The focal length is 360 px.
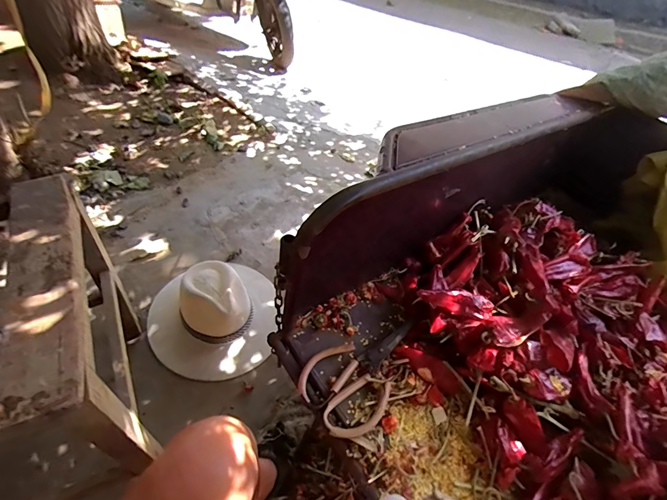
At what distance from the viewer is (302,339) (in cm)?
49.6

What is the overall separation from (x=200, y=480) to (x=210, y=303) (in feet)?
1.78

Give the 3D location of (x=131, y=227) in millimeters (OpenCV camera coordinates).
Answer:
(-637, -71, 1130)

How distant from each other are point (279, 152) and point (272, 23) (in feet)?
3.99

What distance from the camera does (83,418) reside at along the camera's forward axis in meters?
0.40

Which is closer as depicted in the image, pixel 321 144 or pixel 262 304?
pixel 262 304

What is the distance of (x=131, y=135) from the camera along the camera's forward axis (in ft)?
4.89

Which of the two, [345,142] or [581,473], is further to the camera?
[345,142]

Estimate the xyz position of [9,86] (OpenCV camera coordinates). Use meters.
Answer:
(-1.321, -0.668, 1.462)

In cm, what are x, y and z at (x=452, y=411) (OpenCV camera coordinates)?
(15.0, 20.3, 45.0)

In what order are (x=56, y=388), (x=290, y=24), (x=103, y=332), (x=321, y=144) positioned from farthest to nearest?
(x=290, y=24) > (x=321, y=144) > (x=103, y=332) > (x=56, y=388)

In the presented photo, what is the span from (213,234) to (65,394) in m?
0.80

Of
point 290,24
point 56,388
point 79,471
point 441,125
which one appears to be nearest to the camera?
point 56,388

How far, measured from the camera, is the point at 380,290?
0.57m

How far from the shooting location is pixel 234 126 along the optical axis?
65.27 inches

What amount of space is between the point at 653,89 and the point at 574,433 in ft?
1.94

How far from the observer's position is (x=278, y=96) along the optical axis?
2009mm

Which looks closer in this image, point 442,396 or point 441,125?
point 442,396

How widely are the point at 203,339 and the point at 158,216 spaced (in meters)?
0.51

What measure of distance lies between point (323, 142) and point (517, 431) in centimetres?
154.4

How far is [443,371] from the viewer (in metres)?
0.47

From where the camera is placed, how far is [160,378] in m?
0.83

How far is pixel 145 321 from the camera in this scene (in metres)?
0.94
